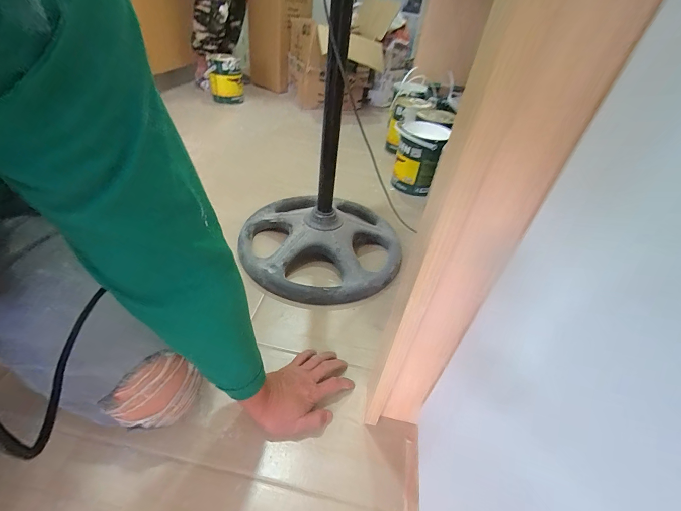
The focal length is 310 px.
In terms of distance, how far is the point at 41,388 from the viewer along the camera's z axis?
37.9cm

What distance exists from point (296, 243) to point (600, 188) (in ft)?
1.877

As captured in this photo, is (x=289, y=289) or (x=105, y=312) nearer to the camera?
(x=105, y=312)

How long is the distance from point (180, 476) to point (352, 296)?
0.418m

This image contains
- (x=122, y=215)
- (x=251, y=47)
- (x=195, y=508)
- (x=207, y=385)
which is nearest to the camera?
(x=122, y=215)

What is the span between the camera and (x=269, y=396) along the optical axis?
1.563 ft

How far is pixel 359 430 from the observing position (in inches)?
19.63

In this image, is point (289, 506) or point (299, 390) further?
point (299, 390)

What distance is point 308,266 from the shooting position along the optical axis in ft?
2.508

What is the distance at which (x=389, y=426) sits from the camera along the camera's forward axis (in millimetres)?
506

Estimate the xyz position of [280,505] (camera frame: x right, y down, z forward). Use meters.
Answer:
(-0.079, 0.330, 0.416)

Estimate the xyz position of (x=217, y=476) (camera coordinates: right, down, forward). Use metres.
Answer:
(-0.171, 0.305, 0.435)

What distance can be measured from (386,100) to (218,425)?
6.743 ft

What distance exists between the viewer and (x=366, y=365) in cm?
58.6

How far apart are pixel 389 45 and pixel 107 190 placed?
92.01 inches

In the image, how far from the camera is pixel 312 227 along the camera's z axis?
766 millimetres

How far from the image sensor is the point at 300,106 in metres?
1.831

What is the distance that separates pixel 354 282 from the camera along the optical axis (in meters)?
0.700

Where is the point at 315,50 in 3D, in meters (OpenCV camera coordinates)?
(-0.131, -1.083, 1.659)

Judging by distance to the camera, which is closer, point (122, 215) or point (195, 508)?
point (122, 215)

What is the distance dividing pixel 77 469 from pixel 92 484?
3.3cm

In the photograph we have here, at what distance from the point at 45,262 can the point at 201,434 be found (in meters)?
0.312

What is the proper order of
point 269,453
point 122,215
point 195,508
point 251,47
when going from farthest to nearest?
1. point 251,47
2. point 269,453
3. point 195,508
4. point 122,215
